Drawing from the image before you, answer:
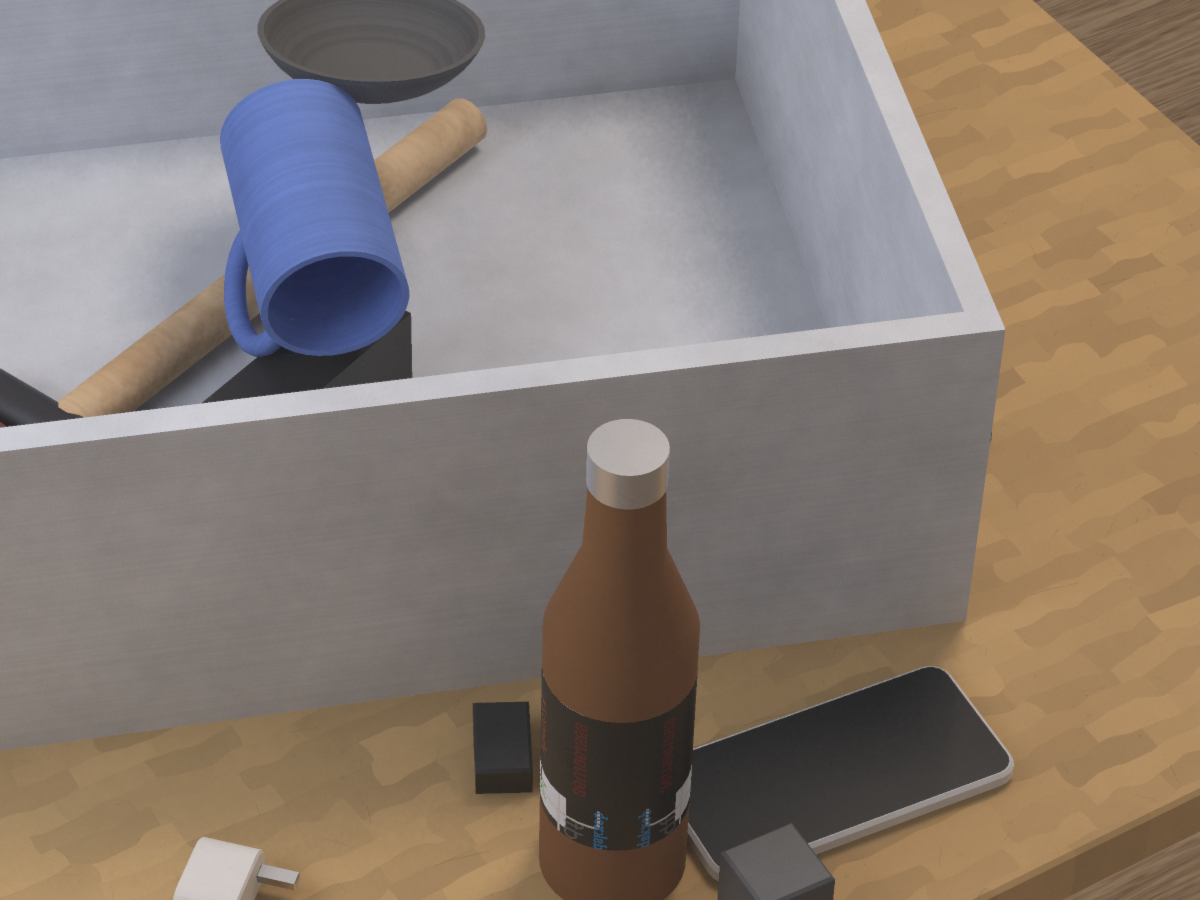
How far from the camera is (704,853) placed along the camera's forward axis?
4.779 ft

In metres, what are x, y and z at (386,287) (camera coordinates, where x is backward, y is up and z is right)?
(-1.583, 0.072, -0.094)

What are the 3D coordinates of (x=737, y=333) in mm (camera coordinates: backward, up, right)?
(-1692, 55, 65)

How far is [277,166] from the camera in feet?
5.142

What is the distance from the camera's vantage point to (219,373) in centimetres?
166.4

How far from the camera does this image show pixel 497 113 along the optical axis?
5.931 feet

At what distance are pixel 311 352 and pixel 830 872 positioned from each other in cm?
32.8

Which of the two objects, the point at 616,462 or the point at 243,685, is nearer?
the point at 616,462

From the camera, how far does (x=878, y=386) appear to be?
1.455m

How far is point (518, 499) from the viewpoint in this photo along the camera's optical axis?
145.7 centimetres

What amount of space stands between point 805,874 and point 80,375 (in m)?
0.451

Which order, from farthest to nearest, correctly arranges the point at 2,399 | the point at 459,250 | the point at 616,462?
the point at 459,250, the point at 2,399, the point at 616,462

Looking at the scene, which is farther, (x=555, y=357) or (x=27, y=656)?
(x=555, y=357)

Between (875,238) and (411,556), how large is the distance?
10.55 inches

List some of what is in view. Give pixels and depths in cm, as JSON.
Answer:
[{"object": "bowl", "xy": [373, 44], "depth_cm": 168.1}, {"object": "bottle", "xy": [619, 686], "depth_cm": 134.8}]

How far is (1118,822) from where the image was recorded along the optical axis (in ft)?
4.866

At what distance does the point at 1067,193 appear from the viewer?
5.831ft

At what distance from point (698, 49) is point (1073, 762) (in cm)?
47.8
